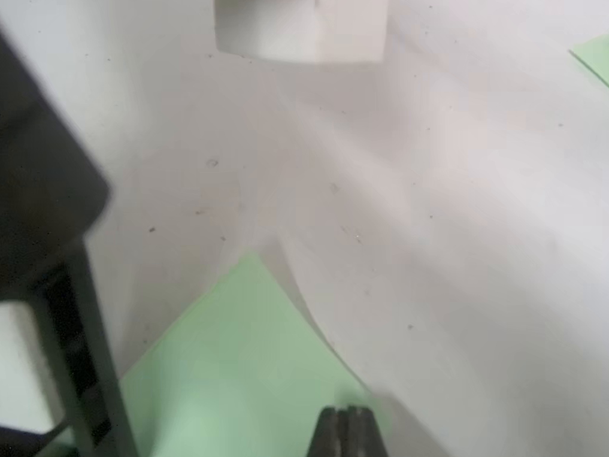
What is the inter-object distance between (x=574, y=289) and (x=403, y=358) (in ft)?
0.20

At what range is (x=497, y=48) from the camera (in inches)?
7.30

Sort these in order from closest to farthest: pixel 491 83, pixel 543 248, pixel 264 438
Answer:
1. pixel 264 438
2. pixel 543 248
3. pixel 491 83

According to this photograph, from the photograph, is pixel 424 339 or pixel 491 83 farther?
pixel 491 83

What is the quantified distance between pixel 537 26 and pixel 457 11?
0.139 ft

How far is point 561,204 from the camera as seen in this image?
0.14 m

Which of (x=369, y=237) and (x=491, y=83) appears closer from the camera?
(x=369, y=237)

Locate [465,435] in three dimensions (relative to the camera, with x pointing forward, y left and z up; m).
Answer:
(0.104, -0.042, -0.049)

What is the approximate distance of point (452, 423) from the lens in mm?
105

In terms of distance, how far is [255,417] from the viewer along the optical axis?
10.6cm

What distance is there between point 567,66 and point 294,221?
6.00 inches

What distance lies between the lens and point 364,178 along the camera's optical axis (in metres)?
0.14

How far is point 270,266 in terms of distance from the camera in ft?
0.42

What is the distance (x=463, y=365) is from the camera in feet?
0.37

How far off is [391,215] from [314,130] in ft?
0.15

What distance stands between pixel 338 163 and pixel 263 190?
0.096 ft

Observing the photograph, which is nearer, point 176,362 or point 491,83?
point 176,362

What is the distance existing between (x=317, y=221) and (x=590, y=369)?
0.09m

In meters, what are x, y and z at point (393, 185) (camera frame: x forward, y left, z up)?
(0.143, -0.033, 0.015)

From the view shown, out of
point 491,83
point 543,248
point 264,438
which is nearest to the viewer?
point 264,438

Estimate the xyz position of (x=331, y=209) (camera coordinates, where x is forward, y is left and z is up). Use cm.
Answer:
(13.8, -1.0, 0.7)

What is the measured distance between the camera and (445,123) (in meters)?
0.16

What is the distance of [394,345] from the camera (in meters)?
0.12
